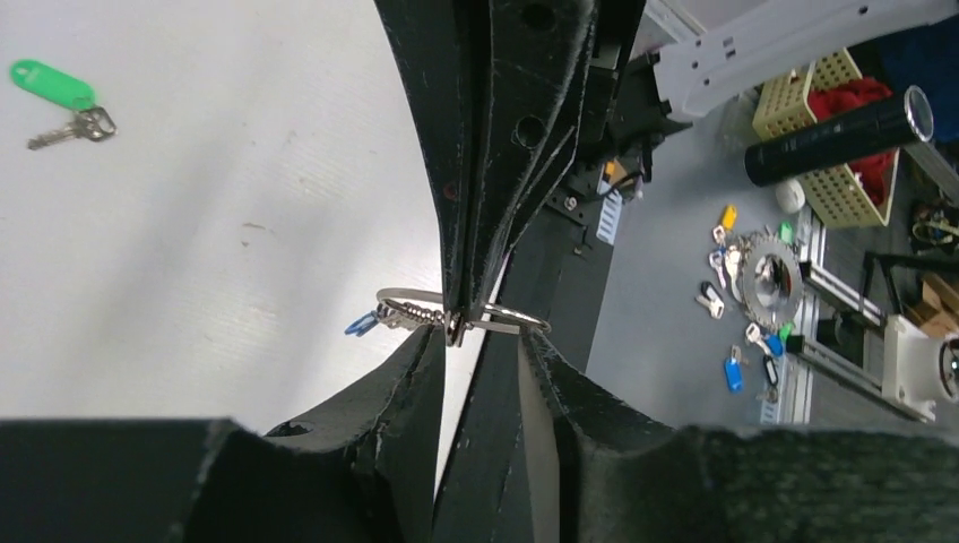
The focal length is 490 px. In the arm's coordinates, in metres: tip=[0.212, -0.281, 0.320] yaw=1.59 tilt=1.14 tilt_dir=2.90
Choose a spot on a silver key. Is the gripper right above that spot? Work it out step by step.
Silver key: at (91, 125)
Where the gripper would land: (307, 357)
Gap right in the picture ≈ -0.164 m
Gap up in the picture ≈ 0.162 m
Picture right, in the arm's axes = (cos(yaw), sin(yaw)) = (cos(1.59), sin(1.59)) = (-0.019, 1.000)
Picture up, in the arm's axes = (-sin(yaw), cos(yaw)) = (-1.000, -0.019)
Move = gap right × picture right + gap up × picture up = -0.164 × (-0.019, 1.000) + 0.162 × (-1.000, -0.019) = (-0.159, -0.167) m
Goal = tip + move = (0.212, -0.281) + (-0.159, -0.167) = (0.053, -0.448) m
Distance to move = √((-0.159)² + (-0.167)²) = 0.231 m
Lined up (within 0.02 m)? 0.231 ≥ 0.02, so no
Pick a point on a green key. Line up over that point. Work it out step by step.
Green key: at (41, 79)
Where the gripper would land: (307, 357)
Gap right in the picture ≈ -0.194 m
Gap up in the picture ≈ 0.188 m
Picture right, in the arm's axes = (cos(yaw), sin(yaw)) = (cos(1.59), sin(1.59)) = (-0.019, 1.000)
Picture up, in the arm's axes = (-sin(yaw), cos(yaw)) = (-1.000, -0.019)
Move = gap right × picture right + gap up × picture up = -0.194 × (-0.019, 1.000) + 0.188 × (-1.000, -0.019) = (-0.184, -0.198) m
Goal = tip + move = (0.212, -0.281) + (-0.184, -0.198) = (0.028, -0.479) m
Distance to move = √((-0.184)² + (-0.198)²) = 0.270 m
Lined up to begin with (within 0.02 m)? 0.270 ≥ 0.02, so no
